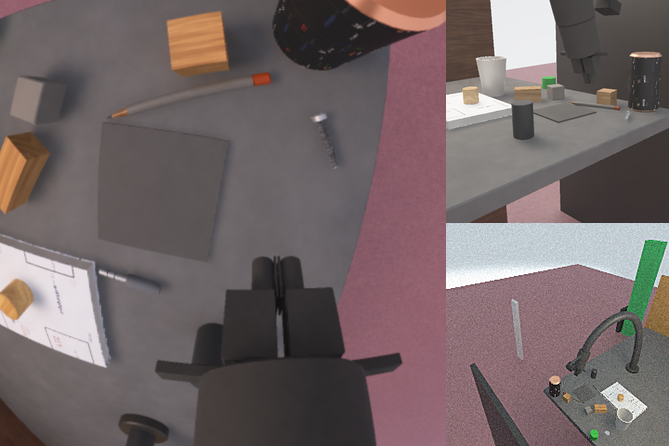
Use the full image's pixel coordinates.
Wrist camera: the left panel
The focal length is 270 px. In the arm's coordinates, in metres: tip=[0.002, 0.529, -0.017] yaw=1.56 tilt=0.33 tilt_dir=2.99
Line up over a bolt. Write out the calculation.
Bolt: at (326, 138)
Going straight down, the gripper lands at: (264, 213)
Error right in the picture ≈ 0.046 m
Error up in the picture ≈ 0.061 m
Picture right, in the arm's axes = (cos(yaw), sin(yaw)) = (cos(1.56), sin(1.56)) = (0.011, 1.000)
Picture up, in the arm's axes = (-sin(yaw), cos(yaw)) = (-1.000, 0.011)
Move = error right · picture right + error up · picture up = 0.046 · (0.011, 1.000) + 0.061 · (-1.000, 0.011) = (-0.060, 0.047) m
Target = tip + move = (0.002, 0.529) + (-0.060, 0.047) = (-0.058, 0.576) m
Distance to move = √((-0.060)² + 0.047²) = 0.076 m
Lined up before moving (within 0.02 m)? 0.076 ≥ 0.02, so no
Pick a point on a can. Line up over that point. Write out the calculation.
Can: at (356, 15)
Going straight down, the gripper lands at: (264, 213)
Error right in the picture ≈ 0.026 m
Error up in the picture ≈ 0.115 m
Picture right, in the arm's axes = (cos(yaw), sin(yaw)) = (cos(1.56), sin(1.56)) = (0.011, 1.000)
Picture up, in the arm's axes = (-sin(yaw), cos(yaw)) = (-1.000, 0.011)
Move = error right · picture right + error up · picture up = 0.026 · (0.011, 1.000) + 0.115 · (-1.000, 0.011) = (-0.115, 0.027) m
Target = tip + move = (0.002, 0.529) + (-0.115, 0.027) = (-0.113, 0.556) m
Distance to move = √((-0.115)² + 0.027²) = 0.118 m
Lined up before moving (within 0.02 m)? 0.118 ≥ 0.02, so no
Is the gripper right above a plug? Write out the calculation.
Plug: at (134, 281)
Going straight down, the gripper lands at: (264, 213)
Error right in the picture ≈ -0.117 m
Error up in the picture ≈ -0.058 m
Picture right, in the arm's axes = (cos(yaw), sin(yaw)) = (cos(1.56), sin(1.56)) = (0.011, 1.000)
Picture up, in the arm's axes = (-sin(yaw), cos(yaw)) = (-1.000, 0.011)
Move = error right · picture right + error up · picture up = -0.117 · (0.011, 1.000) + (-0.058) · (-1.000, 0.011) = (0.057, -0.118) m
Target = tip + move = (0.002, 0.529) + (0.057, -0.118) = (0.059, 0.411) m
Distance to move = √(0.057² + (-0.118)²) = 0.131 m
Lined up (within 0.02 m)? 0.131 ≥ 0.02, so no
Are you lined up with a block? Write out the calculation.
Block: at (198, 44)
Going straight down, the gripper lands at: (264, 213)
Error right in the picture ≈ -0.041 m
Error up in the picture ≈ 0.125 m
Picture right, in the arm's axes = (cos(yaw), sin(yaw)) = (cos(1.56), sin(1.56)) = (0.011, 1.000)
Picture up, in the arm's axes = (-sin(yaw), cos(yaw)) = (-1.000, 0.011)
Move = error right · picture right + error up · picture up = -0.041 · (0.011, 1.000) + 0.125 · (-1.000, 0.011) = (-0.125, -0.040) m
Target = tip + move = (0.002, 0.529) + (-0.125, -0.040) = (-0.123, 0.489) m
Distance to move = √((-0.125)² + (-0.040)²) = 0.131 m
Lined up (within 0.02 m)? 0.131 ≥ 0.02, so no
